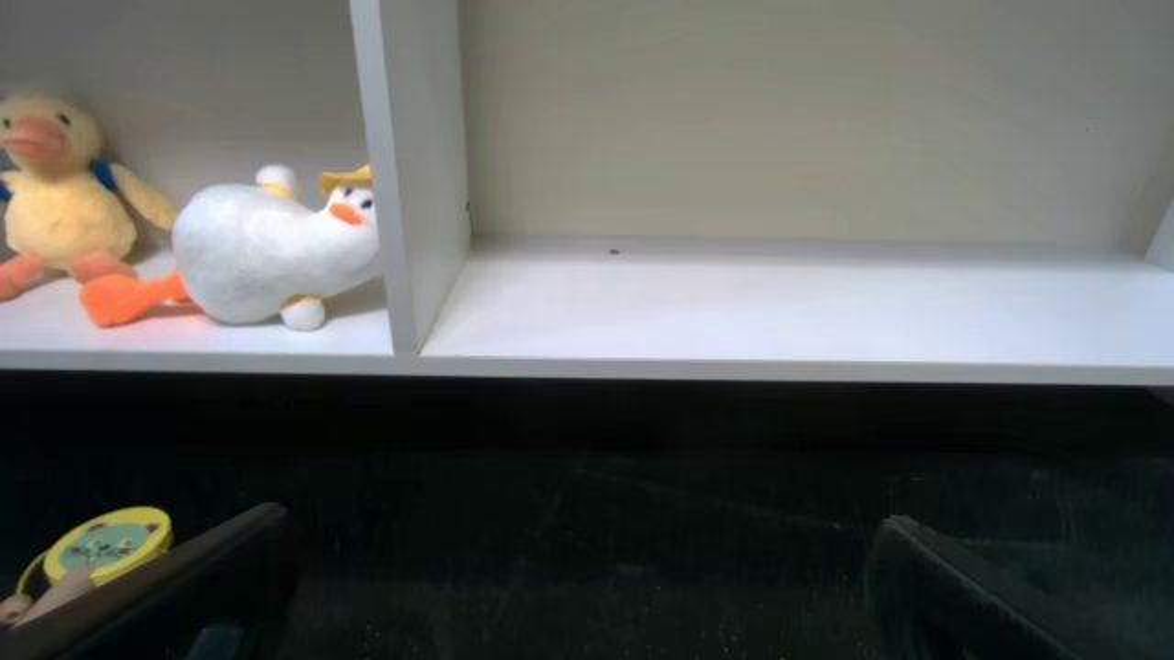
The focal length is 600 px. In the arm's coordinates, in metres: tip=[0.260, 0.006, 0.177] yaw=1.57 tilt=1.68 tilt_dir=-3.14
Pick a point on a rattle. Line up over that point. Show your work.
Rattle: at (109, 543)
Going straight down, the gripper lands: below the image
Gap right in the image ~ -0.237 m
Gap up in the image ~ 0.113 m
Image right, in the arm's axes = (cos(yaw), sin(yaw)) = (cos(1.57), sin(1.57)) = (0.001, 1.000)
Image up, in the arm's axes = (-sin(yaw), cos(yaw)) = (-1.000, 0.001)
Move = gap right * image right + gap up * image up = -0.237 * (0.001, 1.000) + 0.113 * (-1.000, 0.001) = (-0.113, -0.237) m
Goal = tip + move = (0.260, 0.006) + (-0.113, -0.237) = (0.147, -0.231) m
Distance to move = sqrt((-0.113)**2 + (-0.237)**2) = 0.263 m
Lined up to begin with (within 0.02 m)? 0.263 >= 0.02, so no
